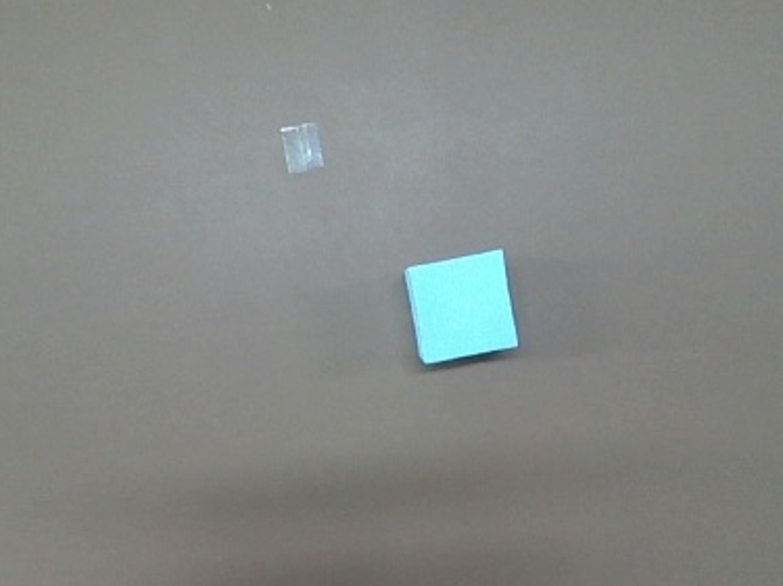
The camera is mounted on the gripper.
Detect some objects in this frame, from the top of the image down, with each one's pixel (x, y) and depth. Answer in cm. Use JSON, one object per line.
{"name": "clear tape piece", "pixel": [301, 142], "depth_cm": 53.8}
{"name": "light blue cube", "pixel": [460, 307], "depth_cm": 53.1}

